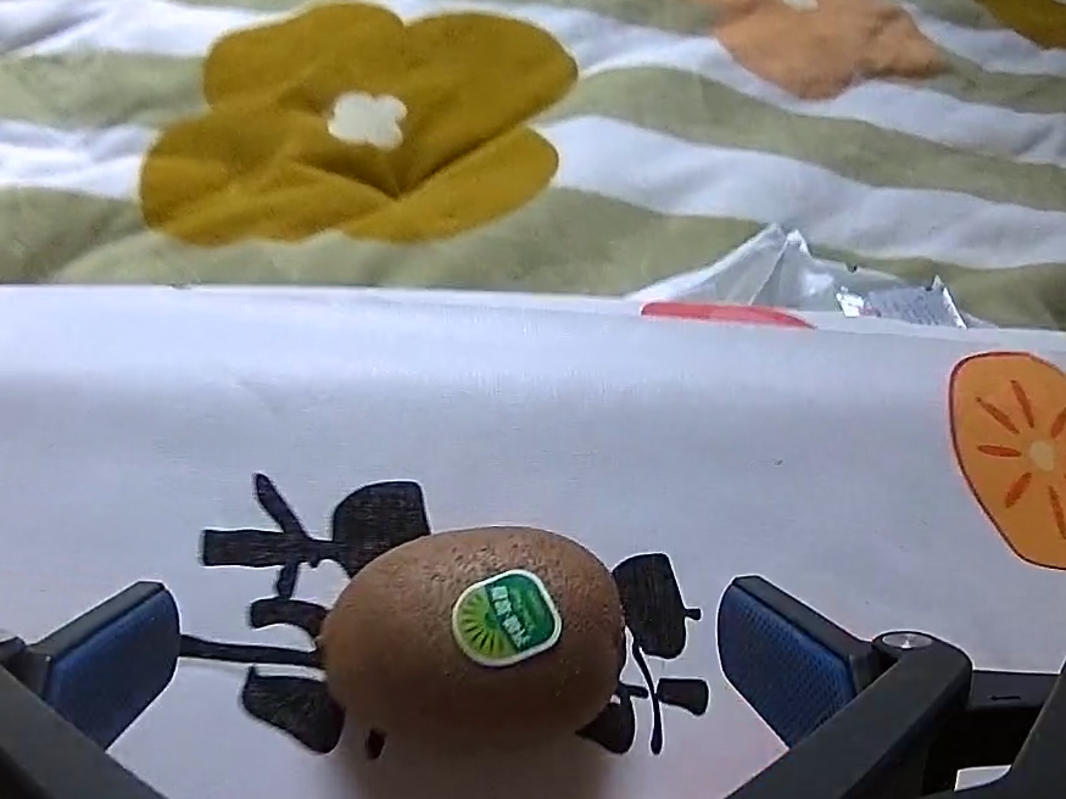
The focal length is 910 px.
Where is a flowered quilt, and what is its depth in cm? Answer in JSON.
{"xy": [230, 10], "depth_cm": 63.1}
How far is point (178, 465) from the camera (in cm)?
22.8
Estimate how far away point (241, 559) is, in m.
0.217
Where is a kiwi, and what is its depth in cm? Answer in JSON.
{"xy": [487, 637], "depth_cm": 17.7}
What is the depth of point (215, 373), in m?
0.245
